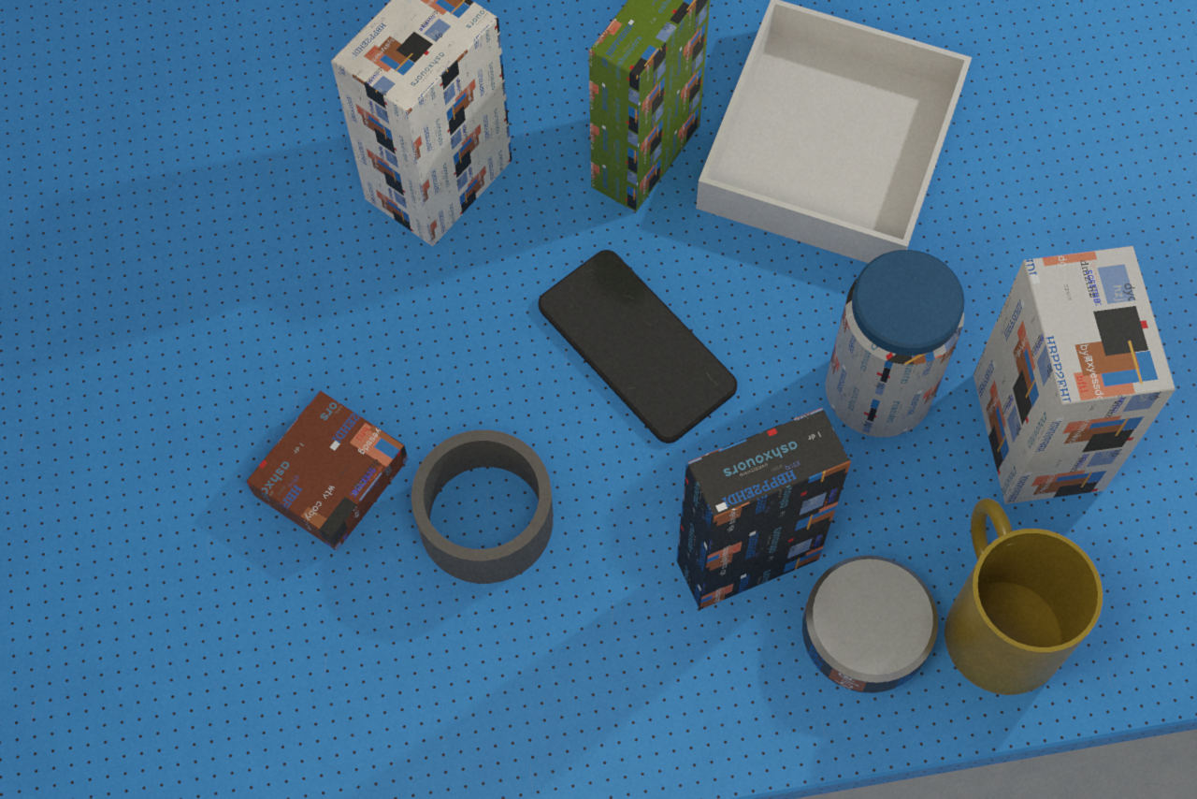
How far into the scene is the can near [870, 624], counting from the camera? Give it in centimetres. -> 115.8 cm
Tell me the distance from the camera to the box near [759, 507]. Give it in centimetres. -> 105.3 cm
In terms of distance from the camera, does pixel [1182, 249] exceed the jar near [894, 342]? Answer yes or no. -> yes
What's the distance from my viewpoint to pixel [1030, 315]? Give it in centimetres. -> 111.2 cm
Tell me the distance from the camera to the phone near [638, 346]. Give it in centimetres. -> 126.8 cm
Can you tell how far pixel [937, 251] is from the camera? Give it in centimetres. -> 130.6 cm
Estimate depth: pixel [1091, 460]. Give it in centimetres. -> 117.0 cm
